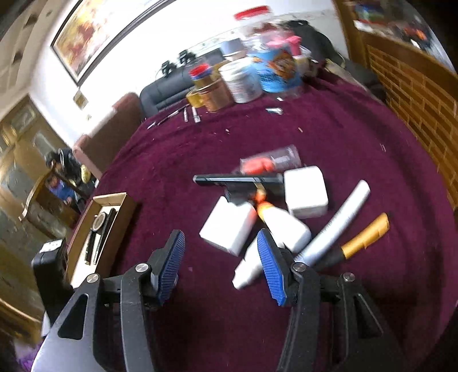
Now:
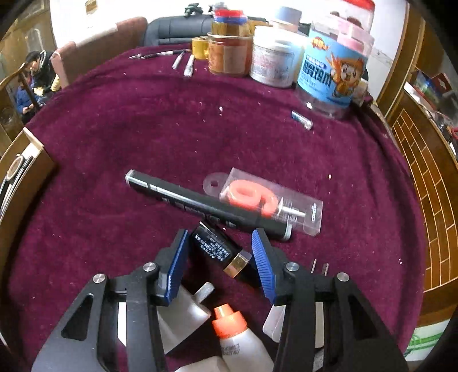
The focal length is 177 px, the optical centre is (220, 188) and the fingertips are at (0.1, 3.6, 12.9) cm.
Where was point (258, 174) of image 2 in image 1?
[260, 151]
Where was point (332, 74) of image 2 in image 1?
[275, 72]
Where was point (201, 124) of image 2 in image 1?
[220, 143]
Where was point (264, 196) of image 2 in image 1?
[263, 161]
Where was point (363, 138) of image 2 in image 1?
[319, 95]
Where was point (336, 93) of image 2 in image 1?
[285, 81]
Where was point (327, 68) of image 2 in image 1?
[270, 71]
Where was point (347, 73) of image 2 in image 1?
[282, 65]
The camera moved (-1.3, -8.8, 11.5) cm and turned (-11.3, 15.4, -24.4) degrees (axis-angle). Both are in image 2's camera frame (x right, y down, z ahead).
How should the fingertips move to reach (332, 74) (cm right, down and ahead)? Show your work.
Same point in image 1: (275, 72)
Lens distortion: too large to triangulate
Depth by eye ≈ 16.7 cm
Right of the camera ≈ 15.3 cm
Down from the camera ≈ -15.5 cm
From the fingertips = (right, down, depth) - fingertips = (15.3, -15.5, 16.7) - (0.1, 3.6, 12.9) = (15.2, -19.1, 3.8) cm
Between the fingers? no
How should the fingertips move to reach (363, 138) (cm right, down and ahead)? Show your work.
Same point in image 1: (319, 95)
Lens distortion: too large to triangulate
Depth by eye ≈ 18.9 cm
Right of the camera ≈ 21.2 cm
Down from the camera ≈ -7.3 cm
From the fingertips = (right, down, depth) - fingertips = (21.2, -7.3, 18.9) - (0.1, 3.6, 12.9) = (21.1, -10.9, 6.0) cm
Between the fingers? no
